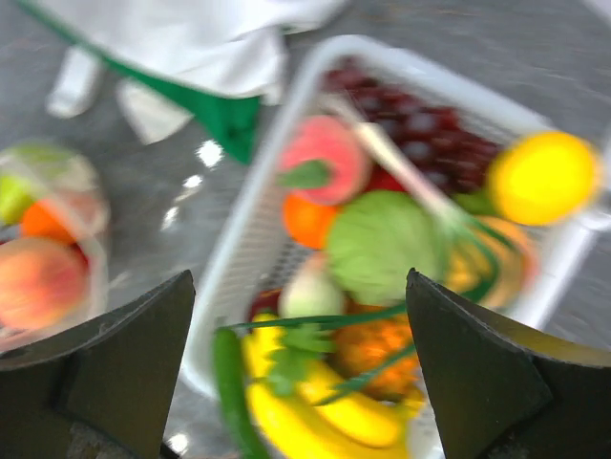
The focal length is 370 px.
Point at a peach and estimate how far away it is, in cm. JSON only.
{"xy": [43, 276], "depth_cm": 31.9}
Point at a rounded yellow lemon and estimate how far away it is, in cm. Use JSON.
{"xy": [546, 176], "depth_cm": 28.9}
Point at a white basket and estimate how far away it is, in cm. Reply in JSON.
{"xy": [255, 257], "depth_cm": 37.4}
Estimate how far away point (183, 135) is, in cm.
43.3
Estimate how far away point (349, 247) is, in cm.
30.1
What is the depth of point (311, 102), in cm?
32.5
